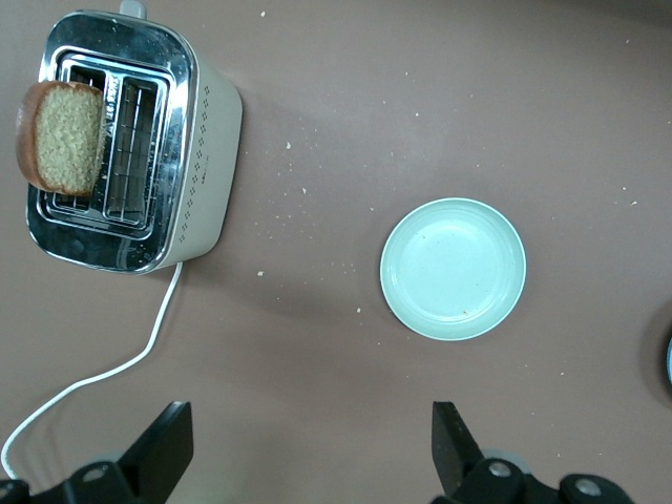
Camera distance of the toaster at pixel [126, 148]? I need it in centimetres. Format: JSON Answer: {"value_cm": 40.9}
Camera distance of pixel [18, 206]? I need it in centimetres. Format: JSON Answer: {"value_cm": 58.9}
Camera distance of pixel [650, 424]? I need it in centimetres. Format: JSON Answer: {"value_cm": 59.4}
Camera distance of pixel [579, 359]? I need it in centimetres. Format: JSON Answer: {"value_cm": 58.6}
Camera distance of pixel [578, 46]? I need it in centimetres. Format: JSON Answer: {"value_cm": 53.5}
Camera distance of pixel [592, 162]? I need it in centimetres. Format: JSON Answer: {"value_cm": 55.2}
How much distance separates the camera from pixel [312, 443]? I need it in centimetres. Format: JSON Answer: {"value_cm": 61.9}
What distance separates pixel [86, 363] from the camera? I need it in centimetres. Format: JSON Answer: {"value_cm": 61.6}
